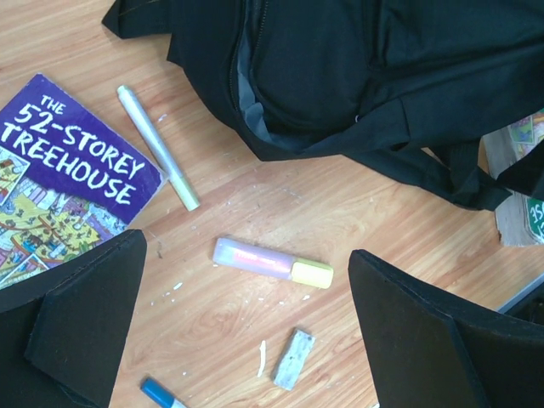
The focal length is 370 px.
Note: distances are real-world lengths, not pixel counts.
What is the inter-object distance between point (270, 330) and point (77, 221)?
0.199 m

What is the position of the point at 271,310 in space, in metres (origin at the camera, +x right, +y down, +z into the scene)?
(-0.001, 0.102, 0.351)

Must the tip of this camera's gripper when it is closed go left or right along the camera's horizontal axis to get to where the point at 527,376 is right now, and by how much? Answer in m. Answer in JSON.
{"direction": "right", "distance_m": 0.050}

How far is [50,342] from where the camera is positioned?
0.078 m

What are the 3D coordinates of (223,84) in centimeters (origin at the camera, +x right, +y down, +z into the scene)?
(-3.6, -8.8, 27.1)

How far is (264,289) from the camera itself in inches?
13.76

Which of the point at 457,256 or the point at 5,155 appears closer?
the point at 5,155

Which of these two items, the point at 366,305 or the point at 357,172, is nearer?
the point at 366,305

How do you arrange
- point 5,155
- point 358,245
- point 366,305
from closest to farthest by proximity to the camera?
point 366,305
point 5,155
point 358,245

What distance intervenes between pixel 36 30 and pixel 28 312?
316mm

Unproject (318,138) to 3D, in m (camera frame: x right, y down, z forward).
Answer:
(0.041, -0.058, 0.332)

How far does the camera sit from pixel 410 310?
9.5 centimetres

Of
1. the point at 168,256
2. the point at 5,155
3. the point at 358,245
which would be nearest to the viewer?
the point at 5,155

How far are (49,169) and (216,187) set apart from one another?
0.138 meters

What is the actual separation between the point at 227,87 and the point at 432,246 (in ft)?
0.938

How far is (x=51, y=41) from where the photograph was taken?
0.975 ft

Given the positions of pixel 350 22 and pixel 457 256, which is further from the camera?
pixel 457 256

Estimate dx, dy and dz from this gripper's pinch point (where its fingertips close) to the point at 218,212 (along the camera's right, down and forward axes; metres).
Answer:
(-0.039, -0.013, 0.190)

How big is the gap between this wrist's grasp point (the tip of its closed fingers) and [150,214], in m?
0.195

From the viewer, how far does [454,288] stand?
421 mm

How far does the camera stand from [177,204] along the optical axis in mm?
326

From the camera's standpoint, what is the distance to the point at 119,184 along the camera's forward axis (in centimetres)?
28.6

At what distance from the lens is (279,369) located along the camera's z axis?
341mm

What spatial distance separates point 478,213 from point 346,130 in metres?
0.226

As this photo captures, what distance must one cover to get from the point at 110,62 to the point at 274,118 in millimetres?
153

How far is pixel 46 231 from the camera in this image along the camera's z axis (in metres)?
0.269

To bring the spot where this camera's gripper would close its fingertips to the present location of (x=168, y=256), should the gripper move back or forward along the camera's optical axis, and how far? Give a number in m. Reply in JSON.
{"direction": "forward", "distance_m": 0.173}
